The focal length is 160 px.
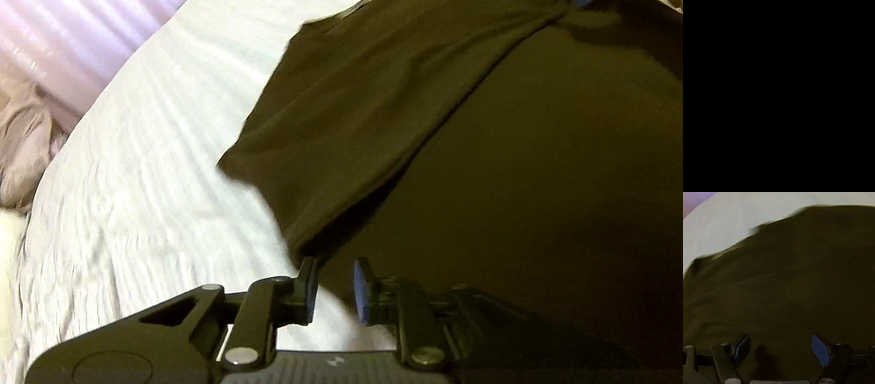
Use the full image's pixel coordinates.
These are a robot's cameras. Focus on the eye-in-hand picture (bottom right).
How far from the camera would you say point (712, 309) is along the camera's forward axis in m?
0.191

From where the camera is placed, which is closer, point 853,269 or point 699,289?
point 853,269

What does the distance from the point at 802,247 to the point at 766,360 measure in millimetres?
128

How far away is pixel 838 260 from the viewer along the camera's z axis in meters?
0.156

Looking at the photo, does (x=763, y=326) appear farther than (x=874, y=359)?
Yes

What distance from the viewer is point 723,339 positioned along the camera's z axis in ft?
0.514

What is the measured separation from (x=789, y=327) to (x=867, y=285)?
0.270ft

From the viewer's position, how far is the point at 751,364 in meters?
0.131

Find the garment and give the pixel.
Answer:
(812, 278)

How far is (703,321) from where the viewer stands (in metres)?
0.179

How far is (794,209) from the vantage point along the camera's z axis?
265 millimetres

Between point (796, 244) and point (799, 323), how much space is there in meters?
0.099

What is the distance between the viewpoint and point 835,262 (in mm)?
156

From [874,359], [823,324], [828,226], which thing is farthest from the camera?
[828,226]

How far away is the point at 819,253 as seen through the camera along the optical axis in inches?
6.52

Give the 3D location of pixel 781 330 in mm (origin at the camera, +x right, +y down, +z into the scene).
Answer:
(2, 39, 141)

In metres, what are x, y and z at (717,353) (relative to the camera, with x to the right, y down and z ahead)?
(-0.035, 0.037, 0.079)
